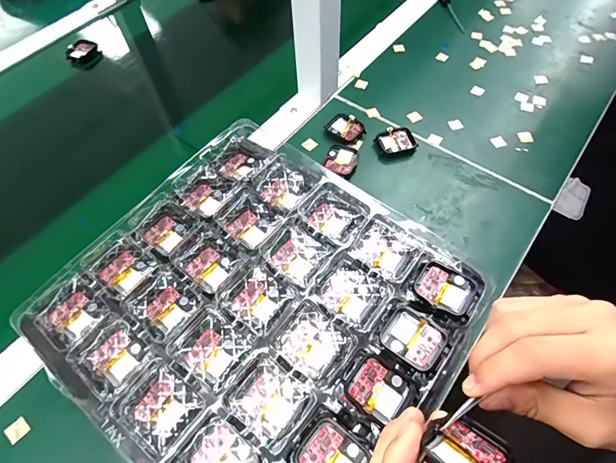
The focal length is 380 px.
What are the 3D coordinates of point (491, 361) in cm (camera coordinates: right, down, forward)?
(10.4, 7.4, 21.5)

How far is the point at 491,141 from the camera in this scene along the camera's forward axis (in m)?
0.469

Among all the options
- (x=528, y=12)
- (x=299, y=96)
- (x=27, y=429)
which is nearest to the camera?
(x=27, y=429)

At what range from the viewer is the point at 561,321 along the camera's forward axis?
212 millimetres

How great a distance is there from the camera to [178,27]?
4.182ft

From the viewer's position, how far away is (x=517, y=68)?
0.531 meters

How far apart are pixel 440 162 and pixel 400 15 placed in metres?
0.370

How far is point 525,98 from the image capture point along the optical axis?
0.504 metres

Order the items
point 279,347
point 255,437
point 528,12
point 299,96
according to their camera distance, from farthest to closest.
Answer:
point 528,12 → point 299,96 → point 279,347 → point 255,437

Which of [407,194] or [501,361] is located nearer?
[501,361]

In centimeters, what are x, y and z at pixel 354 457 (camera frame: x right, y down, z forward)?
(3.0, 14.5, 24.4)

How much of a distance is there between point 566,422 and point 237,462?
0.656 feet

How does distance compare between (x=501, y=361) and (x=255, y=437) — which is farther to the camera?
(x=255, y=437)

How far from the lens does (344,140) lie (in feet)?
1.514

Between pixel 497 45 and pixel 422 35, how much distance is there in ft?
0.362

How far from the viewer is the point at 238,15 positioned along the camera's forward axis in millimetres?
1218

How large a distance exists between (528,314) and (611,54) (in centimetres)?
53.8

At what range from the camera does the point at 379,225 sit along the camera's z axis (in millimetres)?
333

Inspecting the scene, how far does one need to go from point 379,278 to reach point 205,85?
1.289m

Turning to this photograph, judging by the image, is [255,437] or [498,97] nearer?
[255,437]

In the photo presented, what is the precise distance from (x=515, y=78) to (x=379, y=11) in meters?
0.273

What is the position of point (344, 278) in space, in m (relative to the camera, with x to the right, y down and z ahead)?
(0.030, 0.038, 0.310)

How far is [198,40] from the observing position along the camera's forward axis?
4.262 feet
